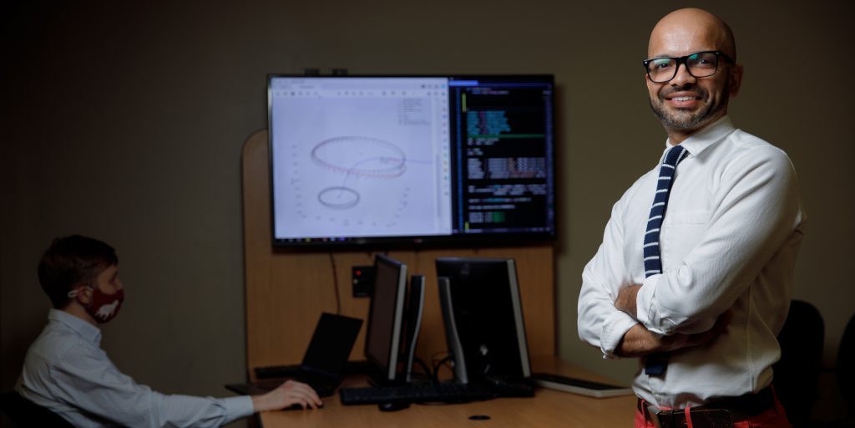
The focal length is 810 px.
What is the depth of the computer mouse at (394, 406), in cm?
244.9
